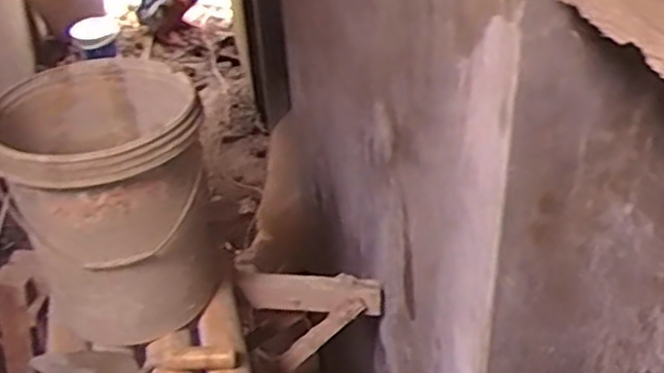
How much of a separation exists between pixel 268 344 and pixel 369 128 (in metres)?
0.56

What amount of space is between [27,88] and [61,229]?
274 millimetres

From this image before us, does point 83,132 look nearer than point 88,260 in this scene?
No

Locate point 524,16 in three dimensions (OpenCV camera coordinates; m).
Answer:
(0.163, -0.143, 0.613)

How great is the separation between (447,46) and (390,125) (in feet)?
1.12

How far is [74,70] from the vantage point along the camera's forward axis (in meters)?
1.24

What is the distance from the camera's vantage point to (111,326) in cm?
118.9

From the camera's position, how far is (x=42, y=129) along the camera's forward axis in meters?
1.27

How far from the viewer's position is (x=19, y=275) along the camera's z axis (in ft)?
4.82

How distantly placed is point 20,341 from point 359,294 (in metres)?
0.71

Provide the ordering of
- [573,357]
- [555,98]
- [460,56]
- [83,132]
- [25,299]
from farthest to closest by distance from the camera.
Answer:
[25,299] > [83,132] > [573,357] > [460,56] > [555,98]

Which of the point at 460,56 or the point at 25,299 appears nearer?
the point at 460,56

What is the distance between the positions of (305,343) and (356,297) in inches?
5.37

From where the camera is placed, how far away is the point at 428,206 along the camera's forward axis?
1.04 meters

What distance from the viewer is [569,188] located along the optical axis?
0.74 metres

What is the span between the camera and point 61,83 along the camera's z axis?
48.40 inches

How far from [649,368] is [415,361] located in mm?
401

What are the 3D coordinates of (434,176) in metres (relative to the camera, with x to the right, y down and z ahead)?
(0.137, -0.014, 0.973)

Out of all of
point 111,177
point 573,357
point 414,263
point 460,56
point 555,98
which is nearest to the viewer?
point 555,98

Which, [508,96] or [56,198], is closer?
[508,96]

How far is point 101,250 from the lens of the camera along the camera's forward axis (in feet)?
3.62

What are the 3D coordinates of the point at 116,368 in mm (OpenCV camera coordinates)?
(-338, 285, 1153)

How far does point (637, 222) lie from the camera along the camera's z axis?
31.25 inches
